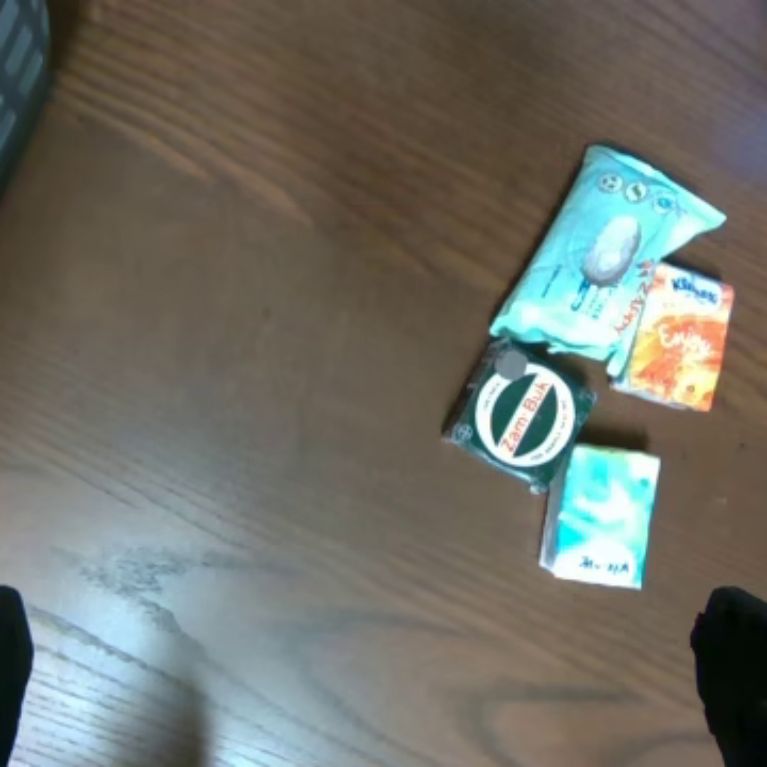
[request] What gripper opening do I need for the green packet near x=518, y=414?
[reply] 0.068 metres
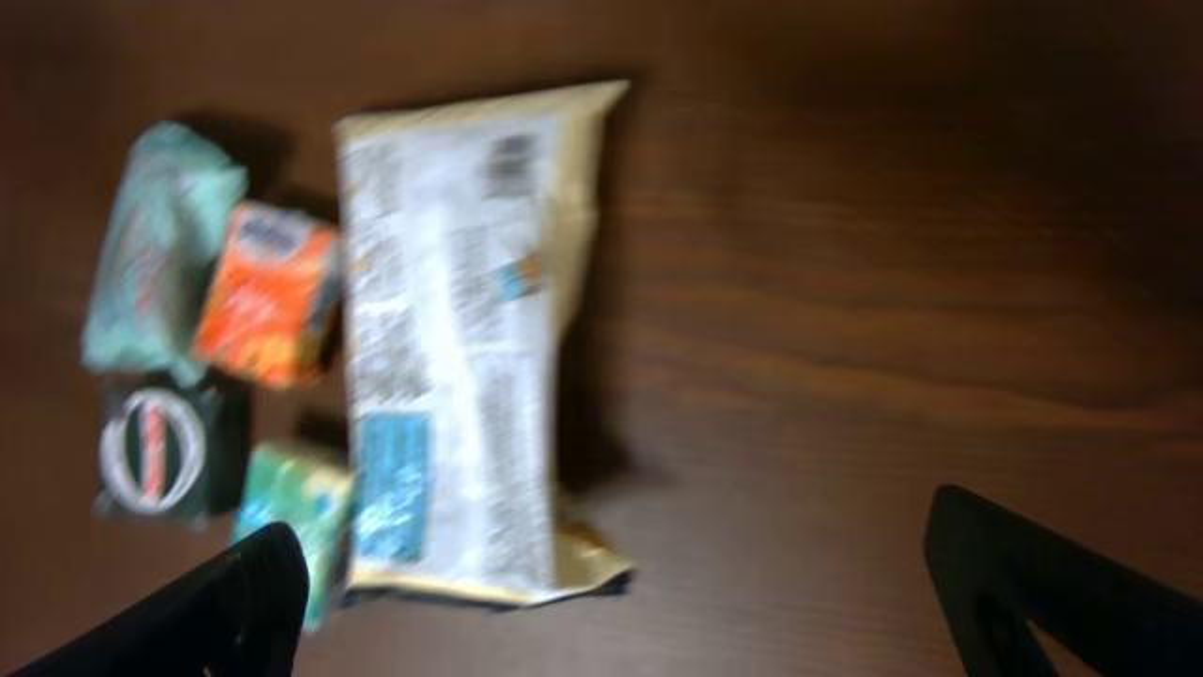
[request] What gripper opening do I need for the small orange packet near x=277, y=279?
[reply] 0.054 metres
